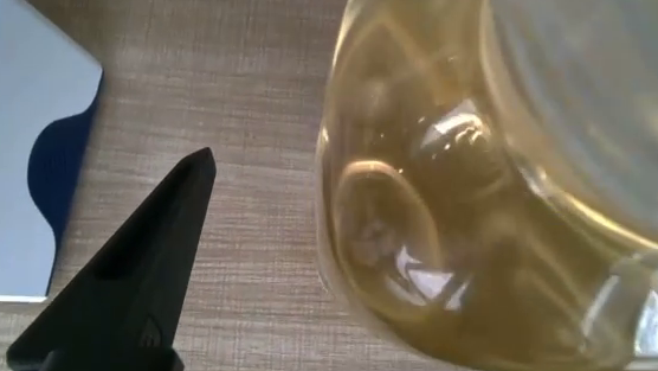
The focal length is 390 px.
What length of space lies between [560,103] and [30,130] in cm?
22.7

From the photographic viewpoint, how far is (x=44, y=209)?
14.9 cm

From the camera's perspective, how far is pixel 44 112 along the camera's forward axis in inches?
5.65

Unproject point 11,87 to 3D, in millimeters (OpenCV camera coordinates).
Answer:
(-105, -33, 128)

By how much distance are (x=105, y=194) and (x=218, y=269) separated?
0.204 feet

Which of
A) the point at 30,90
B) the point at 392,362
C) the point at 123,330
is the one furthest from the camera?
the point at 392,362

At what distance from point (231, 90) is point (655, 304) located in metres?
0.231

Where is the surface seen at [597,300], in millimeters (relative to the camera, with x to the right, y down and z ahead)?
(128, 55, 182)

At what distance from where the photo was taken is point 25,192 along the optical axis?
13.9 cm

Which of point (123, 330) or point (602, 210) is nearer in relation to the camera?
point (123, 330)

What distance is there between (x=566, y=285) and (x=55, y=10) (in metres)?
0.285

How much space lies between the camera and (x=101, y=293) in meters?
0.072

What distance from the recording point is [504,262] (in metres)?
0.177

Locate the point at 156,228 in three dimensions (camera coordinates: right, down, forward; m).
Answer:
(-0.038, 0.009, 0.086)

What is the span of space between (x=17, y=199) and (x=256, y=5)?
0.453 feet

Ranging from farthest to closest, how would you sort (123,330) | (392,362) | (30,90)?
(392,362), (30,90), (123,330)

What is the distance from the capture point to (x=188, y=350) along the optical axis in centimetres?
16.6

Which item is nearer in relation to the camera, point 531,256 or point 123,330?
point 123,330

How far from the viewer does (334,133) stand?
181 millimetres

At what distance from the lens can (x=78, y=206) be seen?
174 mm

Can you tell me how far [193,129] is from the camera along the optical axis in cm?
18.6

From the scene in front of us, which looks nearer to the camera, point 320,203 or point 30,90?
point 30,90

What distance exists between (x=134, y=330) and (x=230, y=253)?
0.104 meters
